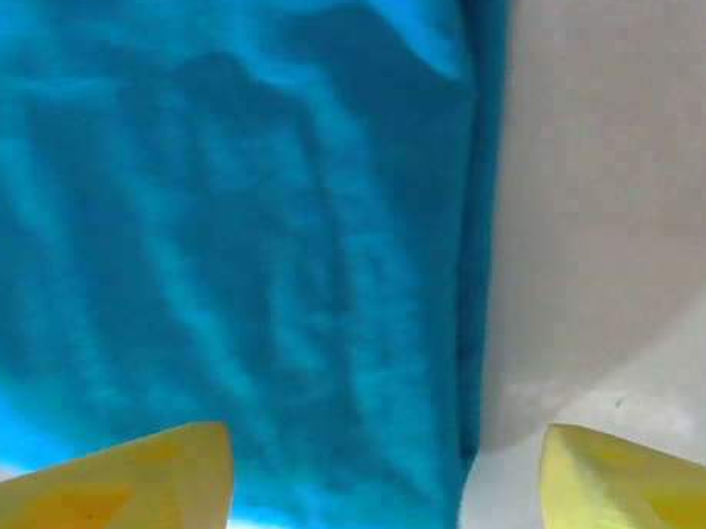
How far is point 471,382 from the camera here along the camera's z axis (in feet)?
0.45

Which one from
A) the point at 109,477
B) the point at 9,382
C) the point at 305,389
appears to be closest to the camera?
the point at 109,477

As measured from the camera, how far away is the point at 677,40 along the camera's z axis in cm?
10.1

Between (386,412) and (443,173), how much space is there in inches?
2.00

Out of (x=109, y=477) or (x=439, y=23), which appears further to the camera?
(x=439, y=23)

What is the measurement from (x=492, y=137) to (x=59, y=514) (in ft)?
0.30

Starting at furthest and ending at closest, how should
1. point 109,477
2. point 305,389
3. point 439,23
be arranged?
point 305,389, point 439,23, point 109,477

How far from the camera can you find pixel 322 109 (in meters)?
0.12

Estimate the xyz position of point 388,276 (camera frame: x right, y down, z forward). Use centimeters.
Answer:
(0.7, 0.2, 11.9)

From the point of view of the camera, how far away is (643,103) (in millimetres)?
106

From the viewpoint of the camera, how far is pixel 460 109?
0.354 feet

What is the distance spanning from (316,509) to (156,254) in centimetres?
6.9

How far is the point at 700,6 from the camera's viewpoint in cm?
9.8

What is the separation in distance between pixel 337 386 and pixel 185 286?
41mm

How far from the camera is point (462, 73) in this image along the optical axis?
0.342ft

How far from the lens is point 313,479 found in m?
0.14

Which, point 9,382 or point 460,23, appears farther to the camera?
point 9,382

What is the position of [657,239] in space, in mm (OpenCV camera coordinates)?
(59, -5, 114)

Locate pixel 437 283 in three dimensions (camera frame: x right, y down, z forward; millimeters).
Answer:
(17, 4, 117)

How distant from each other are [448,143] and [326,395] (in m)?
0.06

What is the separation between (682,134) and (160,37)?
0.341 feet

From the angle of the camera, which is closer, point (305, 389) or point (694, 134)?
point (694, 134)

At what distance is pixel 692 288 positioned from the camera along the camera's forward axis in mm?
114
